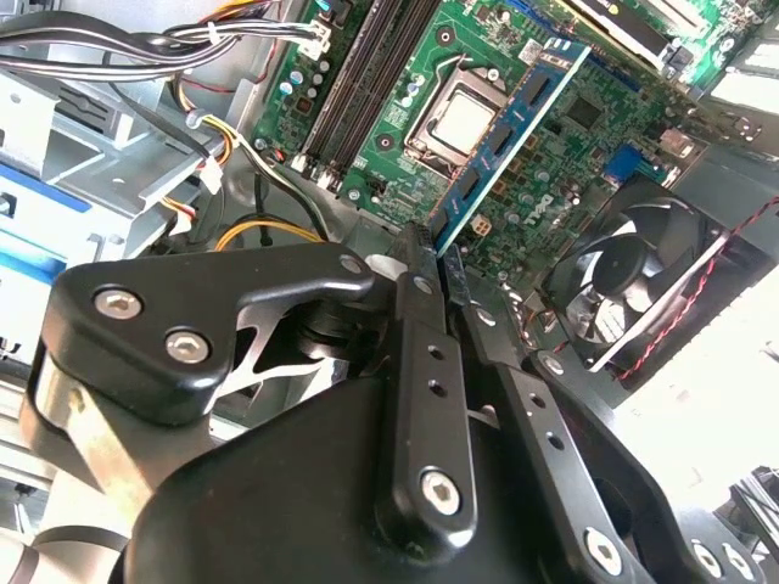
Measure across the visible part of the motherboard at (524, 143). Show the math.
Physical size ≈ 28.1 cm
Edge pixels: (263, 143), (705, 143)
Size in the image = 705 − 263 = 442 px
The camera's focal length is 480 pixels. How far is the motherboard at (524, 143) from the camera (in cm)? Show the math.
Distance = focal length × physical size / size in the image = 480 × 28.1 / 442 = 30.5 cm
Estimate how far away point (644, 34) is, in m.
0.233
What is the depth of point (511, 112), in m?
0.155
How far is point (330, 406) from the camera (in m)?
0.081
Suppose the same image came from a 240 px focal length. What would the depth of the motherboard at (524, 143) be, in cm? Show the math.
Distance = focal length × physical size / size in the image = 240 × 28.1 / 442 = 15.3 cm
